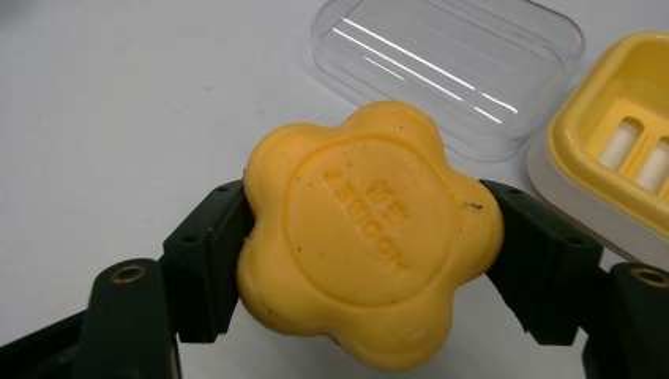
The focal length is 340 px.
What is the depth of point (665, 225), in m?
0.119
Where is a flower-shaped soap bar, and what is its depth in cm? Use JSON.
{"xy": [377, 232], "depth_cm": 6.8}
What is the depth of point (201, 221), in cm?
7.2
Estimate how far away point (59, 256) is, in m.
0.156
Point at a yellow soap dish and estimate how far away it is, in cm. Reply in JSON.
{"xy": [581, 169], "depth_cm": 12.8}
